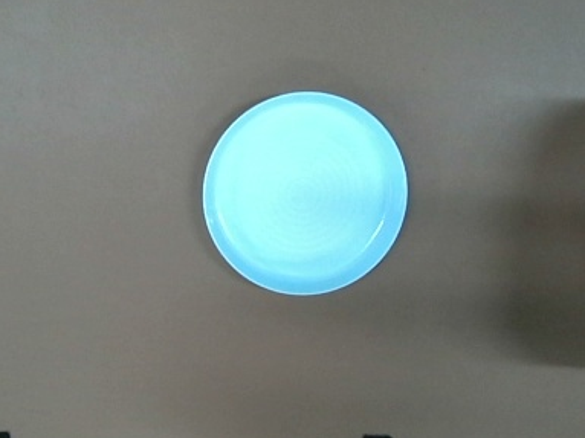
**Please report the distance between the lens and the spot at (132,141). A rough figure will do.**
21 in

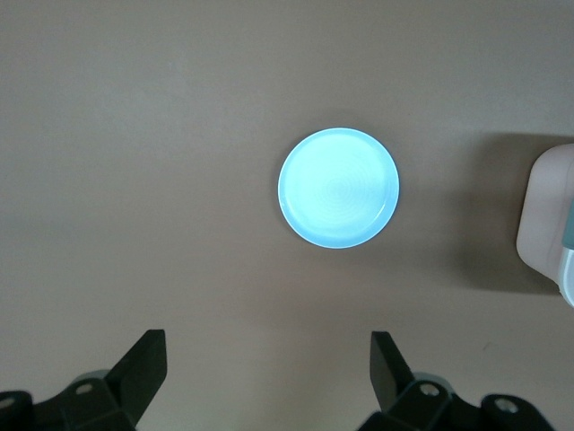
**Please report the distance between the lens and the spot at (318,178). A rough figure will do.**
22 in

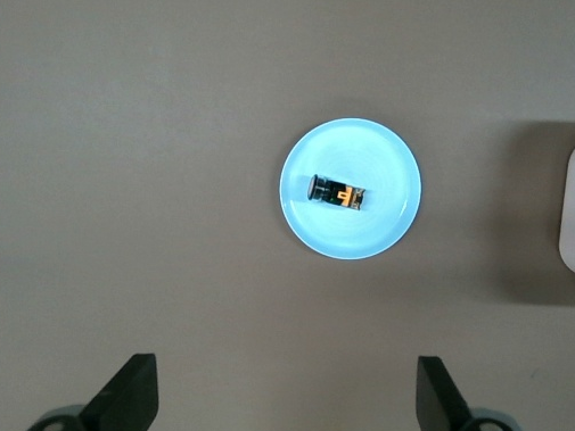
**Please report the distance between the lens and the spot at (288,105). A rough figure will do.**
23 in

